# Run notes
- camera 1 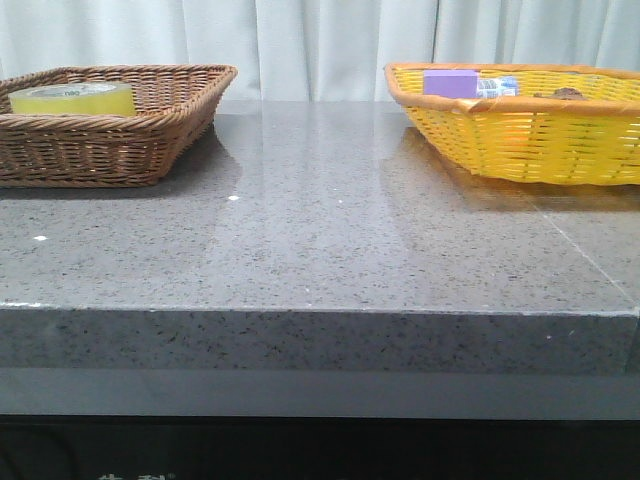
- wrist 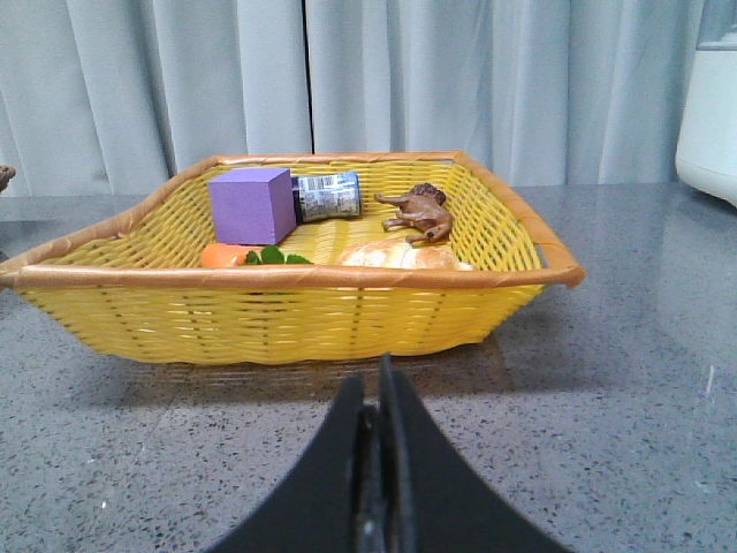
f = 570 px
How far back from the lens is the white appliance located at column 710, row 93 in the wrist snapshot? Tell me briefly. About 60 cm from the camera.
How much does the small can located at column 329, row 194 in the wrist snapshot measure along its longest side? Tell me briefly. Somewhere around 7 cm.
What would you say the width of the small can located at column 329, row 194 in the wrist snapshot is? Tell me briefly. I'd say 4 cm.
